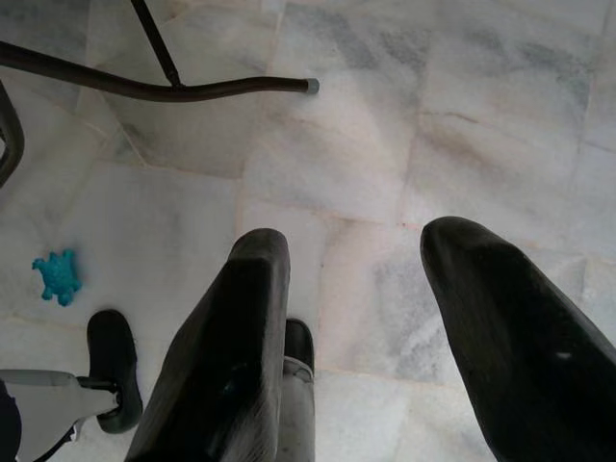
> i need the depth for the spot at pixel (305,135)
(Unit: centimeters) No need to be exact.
Maybe 68 cm.
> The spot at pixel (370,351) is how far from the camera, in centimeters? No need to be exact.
About 65 cm from the camera.
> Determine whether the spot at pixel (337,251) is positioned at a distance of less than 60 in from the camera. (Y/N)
Y.
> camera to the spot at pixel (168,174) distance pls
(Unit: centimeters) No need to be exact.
67 cm from the camera.
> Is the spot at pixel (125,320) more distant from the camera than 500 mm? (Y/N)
Y.
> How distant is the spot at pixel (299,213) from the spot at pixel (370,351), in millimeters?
Roughly 257 mm.
